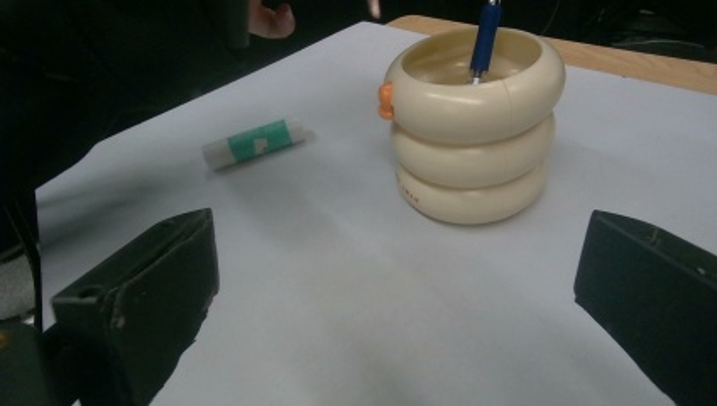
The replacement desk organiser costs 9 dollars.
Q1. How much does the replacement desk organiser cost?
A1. 9 dollars

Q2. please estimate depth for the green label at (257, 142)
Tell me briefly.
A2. The depth of the green label at (257, 142) is 13.7 in.

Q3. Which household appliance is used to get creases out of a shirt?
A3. An iron

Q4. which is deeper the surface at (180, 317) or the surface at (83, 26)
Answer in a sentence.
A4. Comparing the surface at (83, 26) and the surface at (180, 317), the more distant object is the surface at (83, 26).

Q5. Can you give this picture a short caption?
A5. Desk items before an open gripper

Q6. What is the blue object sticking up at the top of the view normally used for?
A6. Writing

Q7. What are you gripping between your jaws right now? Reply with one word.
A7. Nothing

